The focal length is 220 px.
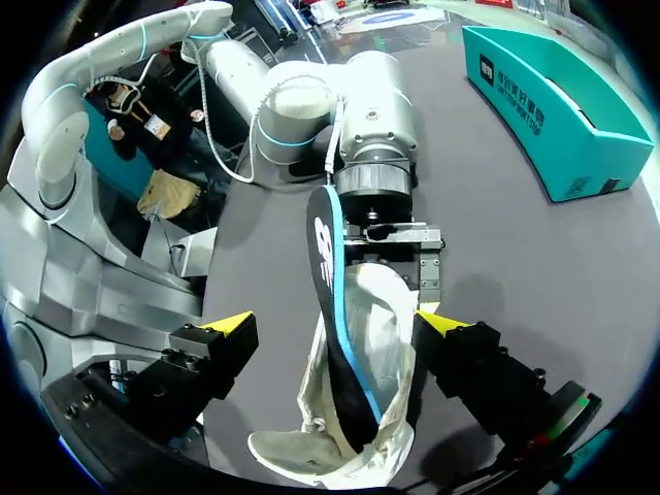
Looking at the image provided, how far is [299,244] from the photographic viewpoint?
33.1cm

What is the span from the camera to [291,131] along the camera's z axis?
264 millimetres

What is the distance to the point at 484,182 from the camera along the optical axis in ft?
0.813

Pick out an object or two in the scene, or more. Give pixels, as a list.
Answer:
- insole (330,279)

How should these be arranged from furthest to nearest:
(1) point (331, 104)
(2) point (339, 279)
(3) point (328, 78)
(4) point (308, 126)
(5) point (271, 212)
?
(5) point (271, 212), (4) point (308, 126), (1) point (331, 104), (3) point (328, 78), (2) point (339, 279)

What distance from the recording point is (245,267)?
35.9 cm

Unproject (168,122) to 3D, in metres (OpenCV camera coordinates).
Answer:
(-1.047, -0.729, 0.934)

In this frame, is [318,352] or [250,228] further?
[250,228]

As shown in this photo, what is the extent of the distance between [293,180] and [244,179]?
143 mm

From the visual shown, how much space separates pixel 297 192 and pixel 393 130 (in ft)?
0.718

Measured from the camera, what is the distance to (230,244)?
1.317 ft

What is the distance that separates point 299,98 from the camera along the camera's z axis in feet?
0.704

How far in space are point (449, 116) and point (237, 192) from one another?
476 mm

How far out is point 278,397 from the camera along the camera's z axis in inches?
9.49

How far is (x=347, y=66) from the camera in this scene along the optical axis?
0.242 m

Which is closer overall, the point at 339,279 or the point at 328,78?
the point at 339,279

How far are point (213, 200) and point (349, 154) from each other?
1.977 metres

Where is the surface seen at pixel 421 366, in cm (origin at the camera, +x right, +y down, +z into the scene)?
(9.6, 14.4, 19.9)
